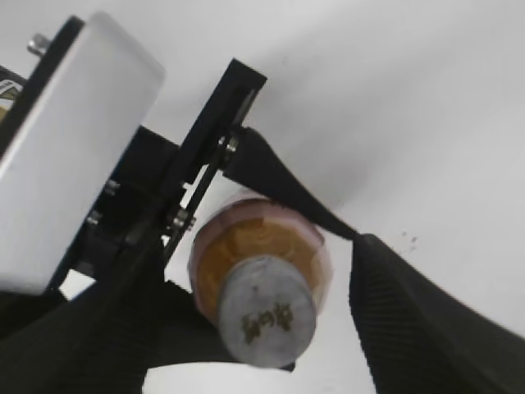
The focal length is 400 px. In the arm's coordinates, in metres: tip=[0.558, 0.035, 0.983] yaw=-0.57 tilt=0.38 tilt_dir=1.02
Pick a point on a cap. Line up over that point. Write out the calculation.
Cap: at (268, 321)
Going straight down, the gripper lands at: (260, 266)
Offset right in the image ~ 0.002 m
Offset up in the image ~ -0.014 m
Image right, in the arm's axes = (cos(yaw), sin(yaw)) = (cos(-0.57), sin(-0.57)) = (0.842, -0.540)
Image up, in the arm's axes = (-sin(yaw), cos(yaw)) = (0.540, 0.842)
Move = offset right * image right + offset up * image up = 0.002 * (0.842, -0.540) + (-0.014) * (0.540, 0.842) = (-0.006, -0.013) m
Goal = tip + move = (0.558, 0.035) + (-0.006, -0.013) = (0.552, 0.022) m
Length of the move = sqrt((-0.006)**2 + (-0.013)**2) = 0.014 m
Lined up to begin with (within 0.02 m)? 0.014 < 0.02, so yes
